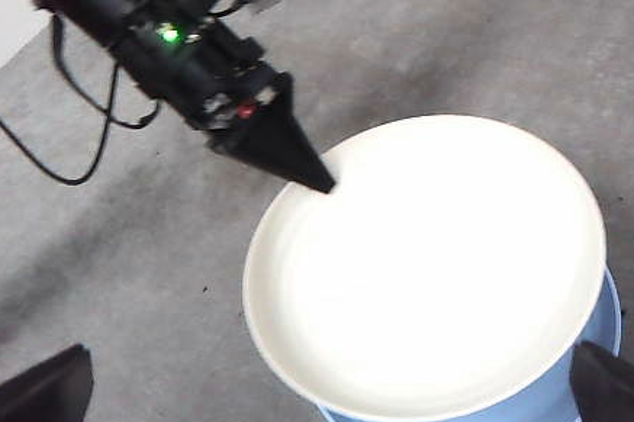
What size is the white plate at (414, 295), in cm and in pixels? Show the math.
Actual span: about 19.9 cm
Opposite edges: (245, 269), (604, 269)
Span in the image = 604 - 245 = 359 px
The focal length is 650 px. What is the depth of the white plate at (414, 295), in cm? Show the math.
Distance from the camera = focal length * actual span / span in the image = 650 * 19.9 / 359 = 36.0 cm
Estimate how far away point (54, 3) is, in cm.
35.6
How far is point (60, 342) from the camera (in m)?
0.527
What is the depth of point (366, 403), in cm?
33.7
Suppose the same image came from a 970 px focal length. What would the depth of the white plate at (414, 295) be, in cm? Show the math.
Distance from the camera = focal length * actual span / span in the image = 970 * 19.9 / 359 = 53.8 cm
